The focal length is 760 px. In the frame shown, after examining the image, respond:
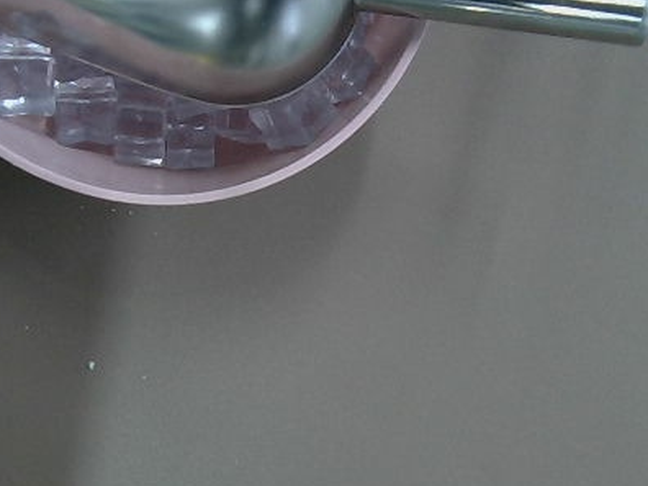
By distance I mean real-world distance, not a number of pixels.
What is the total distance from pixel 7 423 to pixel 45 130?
0.478ft

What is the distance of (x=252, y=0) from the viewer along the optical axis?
0.831 ft

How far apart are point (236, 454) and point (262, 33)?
0.20 metres

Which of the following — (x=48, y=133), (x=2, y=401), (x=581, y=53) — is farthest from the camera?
(x=581, y=53)

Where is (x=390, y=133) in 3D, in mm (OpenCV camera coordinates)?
(32, -53, 367)

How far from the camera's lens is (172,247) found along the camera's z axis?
35.7 cm

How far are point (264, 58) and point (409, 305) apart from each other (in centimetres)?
15.6

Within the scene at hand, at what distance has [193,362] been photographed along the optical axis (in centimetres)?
36.0

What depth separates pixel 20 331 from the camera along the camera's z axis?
350 mm

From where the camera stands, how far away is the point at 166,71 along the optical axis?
27.1 cm

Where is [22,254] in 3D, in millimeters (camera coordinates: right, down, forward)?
(-142, 5, 349)

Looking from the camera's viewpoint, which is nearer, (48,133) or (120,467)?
(48,133)

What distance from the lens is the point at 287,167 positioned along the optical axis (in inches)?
10.50

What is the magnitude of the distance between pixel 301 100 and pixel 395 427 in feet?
0.57

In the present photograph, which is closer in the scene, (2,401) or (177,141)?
(177,141)

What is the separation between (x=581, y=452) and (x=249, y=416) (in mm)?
168

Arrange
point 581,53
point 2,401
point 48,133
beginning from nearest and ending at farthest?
point 48,133, point 2,401, point 581,53

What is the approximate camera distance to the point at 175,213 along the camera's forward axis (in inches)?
14.04

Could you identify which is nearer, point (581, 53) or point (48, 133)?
point (48, 133)

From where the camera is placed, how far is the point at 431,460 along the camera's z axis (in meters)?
0.37

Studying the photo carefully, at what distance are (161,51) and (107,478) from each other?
8.15 inches

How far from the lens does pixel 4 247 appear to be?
0.35 m

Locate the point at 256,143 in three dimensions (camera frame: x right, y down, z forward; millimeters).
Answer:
(-27, -40, 305)
